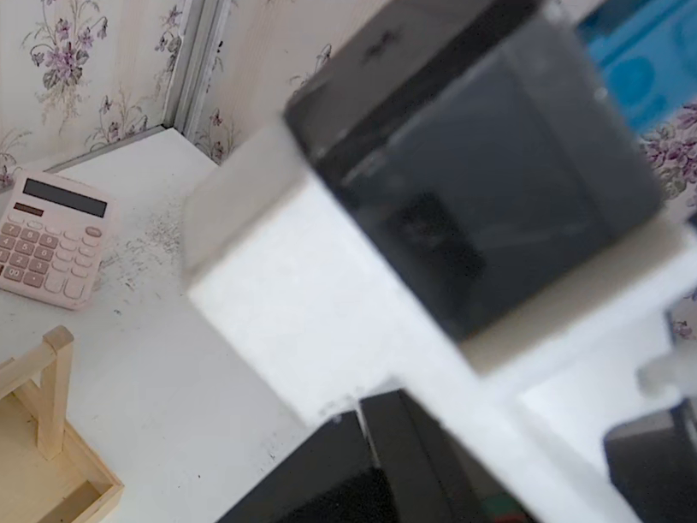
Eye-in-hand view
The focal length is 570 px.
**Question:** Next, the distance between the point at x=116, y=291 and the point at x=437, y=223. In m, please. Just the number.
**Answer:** 0.587

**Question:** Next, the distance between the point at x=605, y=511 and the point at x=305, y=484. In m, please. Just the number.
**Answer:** 0.061

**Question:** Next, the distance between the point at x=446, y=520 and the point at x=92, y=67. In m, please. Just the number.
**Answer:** 0.725

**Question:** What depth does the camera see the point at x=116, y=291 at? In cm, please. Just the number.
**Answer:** 59.4

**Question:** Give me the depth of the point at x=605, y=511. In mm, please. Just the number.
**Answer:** 87

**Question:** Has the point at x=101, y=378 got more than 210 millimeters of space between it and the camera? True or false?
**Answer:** true

